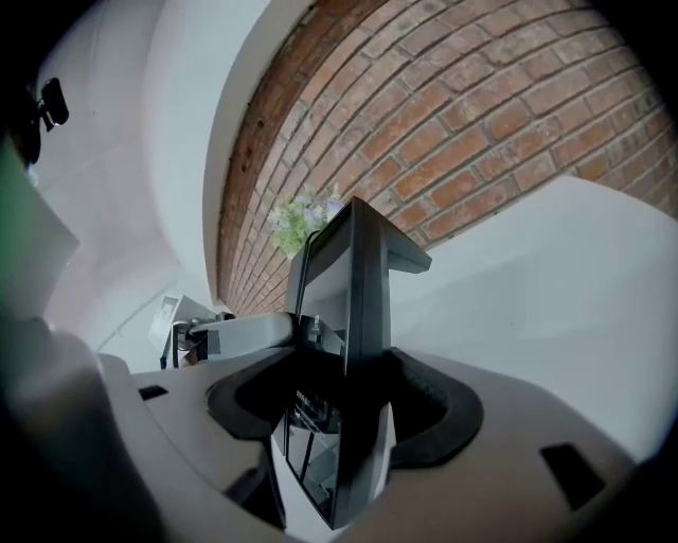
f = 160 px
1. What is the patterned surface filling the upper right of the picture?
It is a wall of reddish-brown bricks.
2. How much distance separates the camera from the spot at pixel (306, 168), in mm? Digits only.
417
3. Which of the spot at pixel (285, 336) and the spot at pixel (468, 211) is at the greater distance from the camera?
spot at pixel (468, 211)
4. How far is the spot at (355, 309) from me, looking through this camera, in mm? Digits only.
95
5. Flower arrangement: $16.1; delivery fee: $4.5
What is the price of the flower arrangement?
$16.1
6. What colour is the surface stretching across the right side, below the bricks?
White
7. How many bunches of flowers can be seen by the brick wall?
There is one bunch of flowers.
